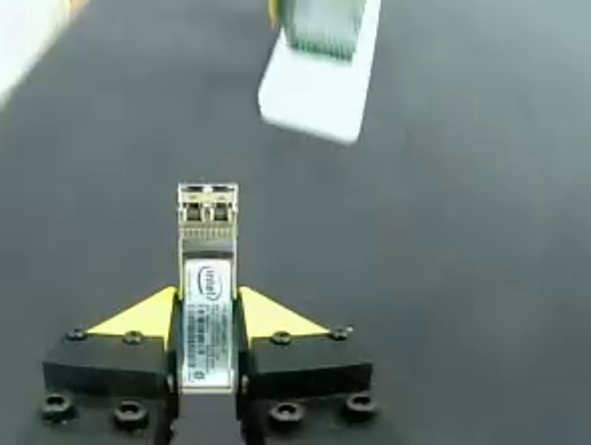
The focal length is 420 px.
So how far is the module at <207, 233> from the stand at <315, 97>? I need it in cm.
23.8
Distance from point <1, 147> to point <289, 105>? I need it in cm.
24.6
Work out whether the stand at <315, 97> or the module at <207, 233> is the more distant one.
stand
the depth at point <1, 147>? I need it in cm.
28.7
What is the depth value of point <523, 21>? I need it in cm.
39.0
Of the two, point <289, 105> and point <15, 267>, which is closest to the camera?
point <15, 267>
